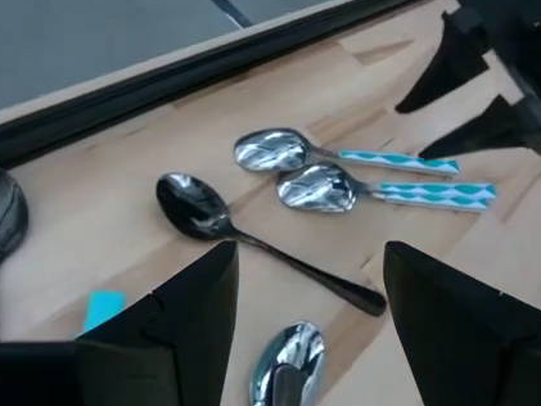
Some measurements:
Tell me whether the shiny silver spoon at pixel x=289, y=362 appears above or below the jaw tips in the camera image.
below
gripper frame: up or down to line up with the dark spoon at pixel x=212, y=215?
down
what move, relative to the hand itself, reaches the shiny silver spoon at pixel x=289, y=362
left: 0.002 metres / down: 0.114 metres / forward: 0.086 metres
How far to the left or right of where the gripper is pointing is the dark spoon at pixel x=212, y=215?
left: 0.050 metres
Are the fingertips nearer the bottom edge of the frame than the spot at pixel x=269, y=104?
yes
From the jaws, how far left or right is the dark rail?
left: 0.120 metres
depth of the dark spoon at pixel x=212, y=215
0.264 metres
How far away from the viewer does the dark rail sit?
0.287 metres
